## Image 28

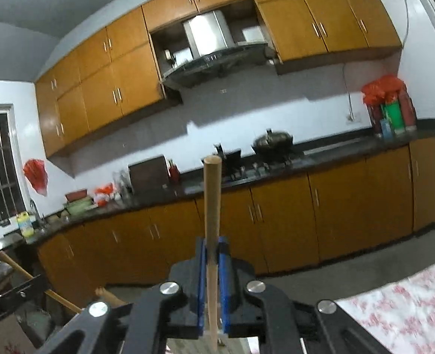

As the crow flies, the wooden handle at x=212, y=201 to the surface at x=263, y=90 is 1.94 m.
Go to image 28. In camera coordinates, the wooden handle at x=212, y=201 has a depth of 0.10 m.
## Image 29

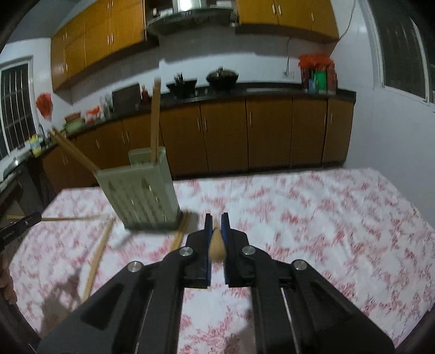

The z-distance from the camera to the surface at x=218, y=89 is 1.41 m.
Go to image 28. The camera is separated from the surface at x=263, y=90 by 1.84 m.
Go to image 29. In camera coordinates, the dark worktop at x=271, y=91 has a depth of 1.32 m.
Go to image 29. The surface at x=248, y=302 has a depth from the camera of 0.17 m.
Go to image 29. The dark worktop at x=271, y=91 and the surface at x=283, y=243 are 1.45 m apart.
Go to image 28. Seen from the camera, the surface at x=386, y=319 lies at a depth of 0.29 m.
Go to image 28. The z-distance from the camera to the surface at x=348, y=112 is 1.71 m.
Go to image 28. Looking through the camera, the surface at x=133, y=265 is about 1.76 m away.
